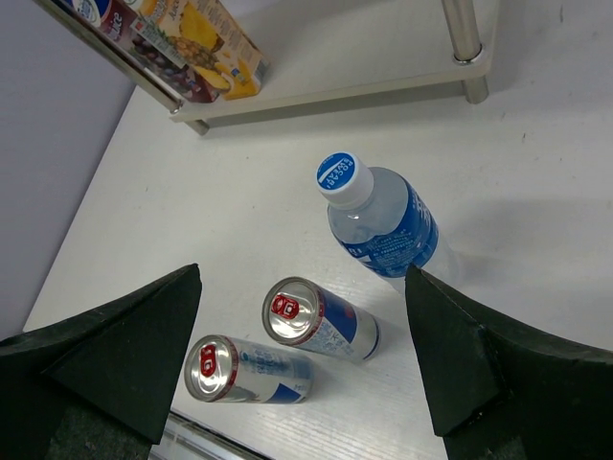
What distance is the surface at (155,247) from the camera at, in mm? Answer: Somewhere near 616mm.
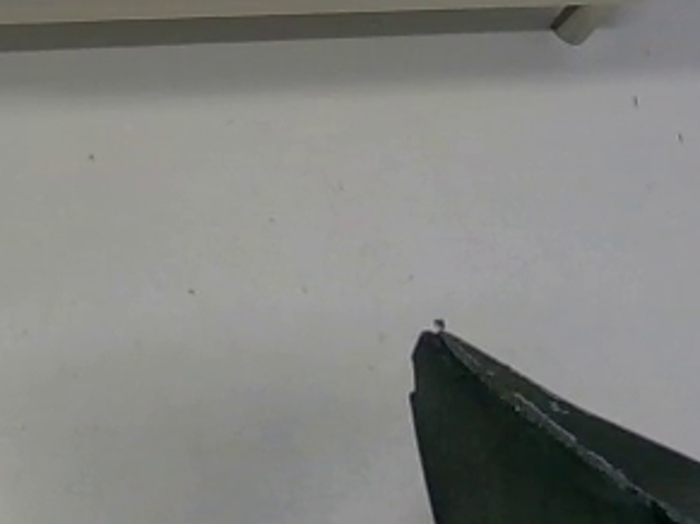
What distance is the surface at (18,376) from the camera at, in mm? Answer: Somewhere near 432mm.
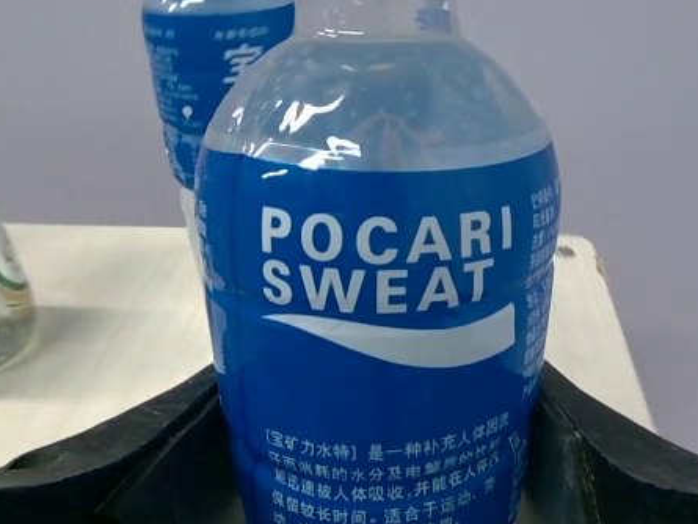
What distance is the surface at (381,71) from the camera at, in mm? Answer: Somewhere near 87mm.
